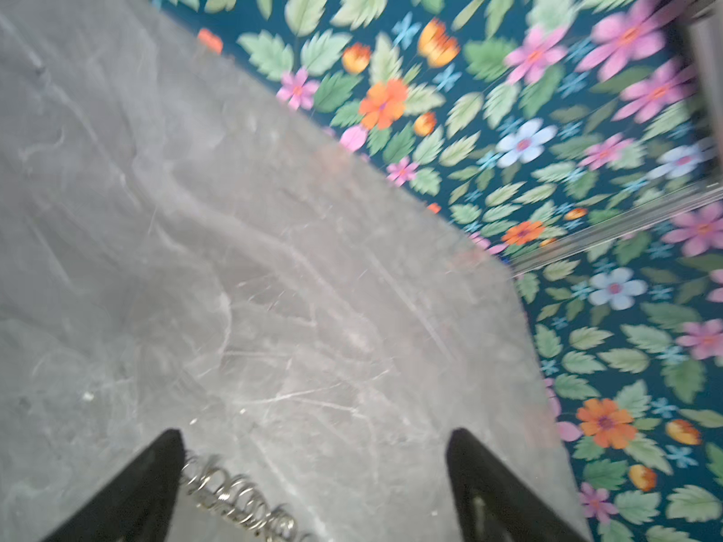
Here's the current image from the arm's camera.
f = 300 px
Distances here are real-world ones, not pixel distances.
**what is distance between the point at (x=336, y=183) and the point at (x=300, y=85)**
About 15.3 centimeters apart.

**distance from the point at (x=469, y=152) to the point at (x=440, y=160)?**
It comes to 5.1 centimeters.

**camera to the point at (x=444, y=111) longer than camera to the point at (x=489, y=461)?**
Yes

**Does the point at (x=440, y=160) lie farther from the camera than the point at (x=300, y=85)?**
Yes

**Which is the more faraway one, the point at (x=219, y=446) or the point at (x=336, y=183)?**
That would be the point at (x=336, y=183).

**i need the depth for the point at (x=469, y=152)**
It's 59.5 centimeters away.

